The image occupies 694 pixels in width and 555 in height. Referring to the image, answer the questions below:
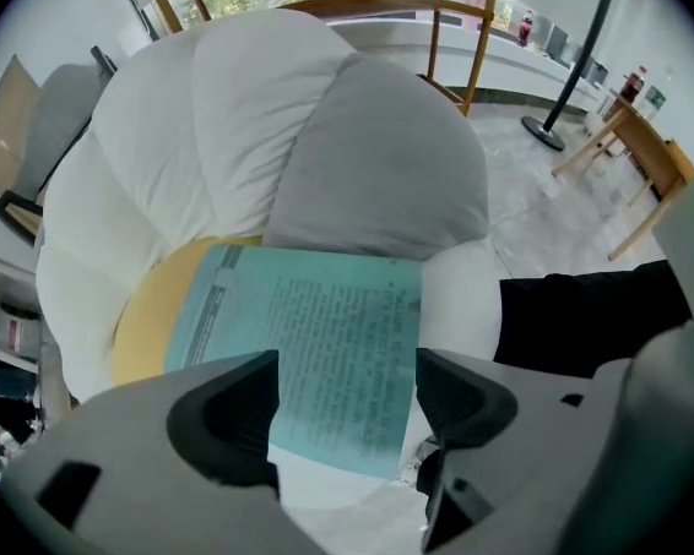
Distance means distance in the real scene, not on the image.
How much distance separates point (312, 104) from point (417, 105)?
0.437 ft

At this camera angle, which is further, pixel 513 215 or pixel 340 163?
pixel 513 215

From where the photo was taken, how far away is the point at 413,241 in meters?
0.208

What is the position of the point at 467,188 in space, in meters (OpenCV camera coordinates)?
(0.146, -0.106, 0.185)

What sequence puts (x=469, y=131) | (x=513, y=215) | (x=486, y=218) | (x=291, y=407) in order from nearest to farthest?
(x=291, y=407)
(x=469, y=131)
(x=486, y=218)
(x=513, y=215)

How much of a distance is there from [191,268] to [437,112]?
0.413 metres

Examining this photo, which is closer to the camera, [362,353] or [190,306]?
[362,353]

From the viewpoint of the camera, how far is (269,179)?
9.42 inches

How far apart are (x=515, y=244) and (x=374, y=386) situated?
3.737 ft

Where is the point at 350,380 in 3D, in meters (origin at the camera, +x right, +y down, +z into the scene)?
(0.003, 0.086, 0.146)

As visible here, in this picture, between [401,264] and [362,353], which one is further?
[401,264]

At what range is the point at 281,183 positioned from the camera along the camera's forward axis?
23.4 cm

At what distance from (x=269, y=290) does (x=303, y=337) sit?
61 mm

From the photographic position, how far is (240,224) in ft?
0.924

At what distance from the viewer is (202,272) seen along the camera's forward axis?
202 millimetres

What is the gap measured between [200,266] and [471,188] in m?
0.358

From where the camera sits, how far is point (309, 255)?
0.196m

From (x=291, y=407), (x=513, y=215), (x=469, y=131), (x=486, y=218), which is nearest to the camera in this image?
(x=291, y=407)

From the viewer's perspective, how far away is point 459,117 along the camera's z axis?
15.5 cm

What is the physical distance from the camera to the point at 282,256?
199 millimetres

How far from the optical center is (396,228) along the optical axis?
0.667 feet

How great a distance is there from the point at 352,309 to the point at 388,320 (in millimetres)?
33

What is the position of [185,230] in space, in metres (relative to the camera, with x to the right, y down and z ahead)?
(-0.307, -0.084, 0.280)
